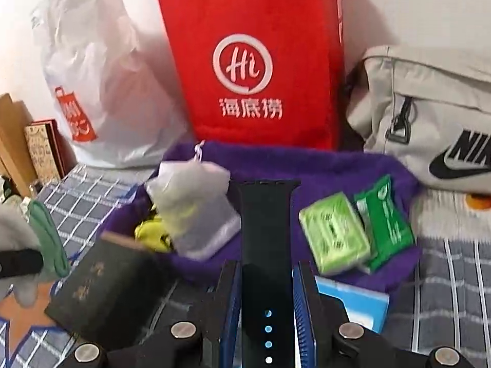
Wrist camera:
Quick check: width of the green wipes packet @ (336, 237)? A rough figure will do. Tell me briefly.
Maybe 6 cm.

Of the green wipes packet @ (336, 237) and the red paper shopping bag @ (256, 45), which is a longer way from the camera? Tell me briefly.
The red paper shopping bag is the more distant one.

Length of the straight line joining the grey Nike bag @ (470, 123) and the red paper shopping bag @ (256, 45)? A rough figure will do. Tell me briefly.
My estimate is 28 cm.

